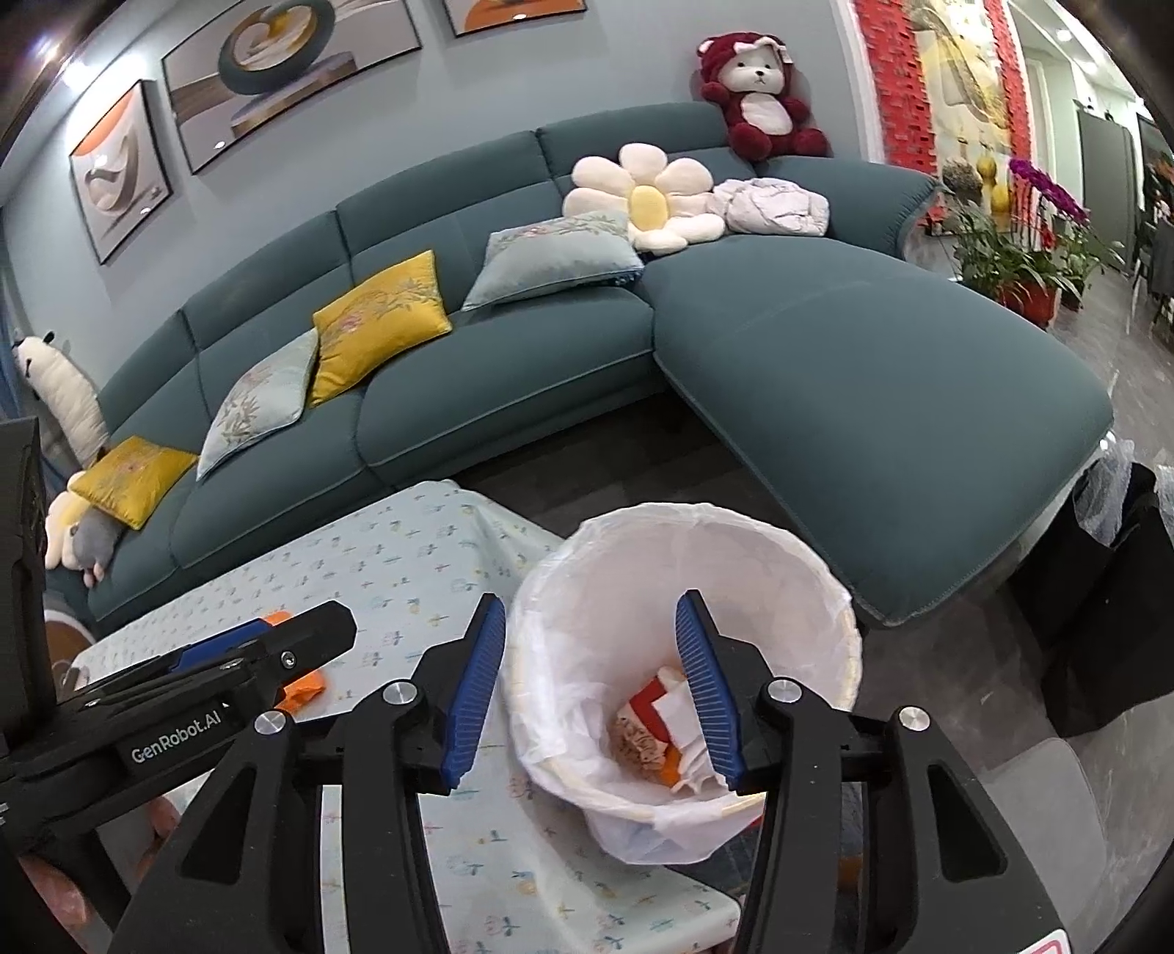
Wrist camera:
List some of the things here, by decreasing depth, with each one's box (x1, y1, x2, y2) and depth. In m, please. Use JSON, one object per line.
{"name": "white flower cushion", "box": [564, 143, 726, 255], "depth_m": 1.197}
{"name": "white blanket", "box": [710, 178, 830, 236], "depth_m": 1.078}
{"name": "yellow pillow", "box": [310, 250, 451, 407], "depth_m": 1.004}
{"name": "light blue pillow", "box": [197, 329, 318, 481], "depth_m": 0.950}
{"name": "light blue pillow", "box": [462, 211, 643, 311], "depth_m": 0.942}
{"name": "teal sofa", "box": [49, 103, 1112, 633], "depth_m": 0.455}
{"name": "orange object", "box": [659, 745, 681, 788], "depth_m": 0.386}

